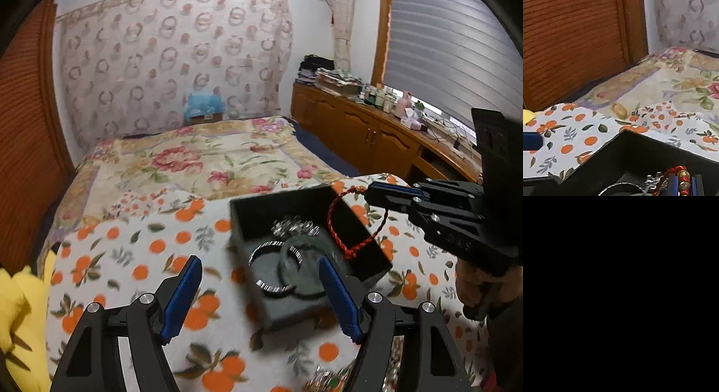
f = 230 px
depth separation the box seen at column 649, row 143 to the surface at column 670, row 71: 99.3 cm
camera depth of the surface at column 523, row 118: 70.8 cm
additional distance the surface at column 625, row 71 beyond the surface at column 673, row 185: 114.5 cm
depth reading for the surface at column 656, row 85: 108.8 cm
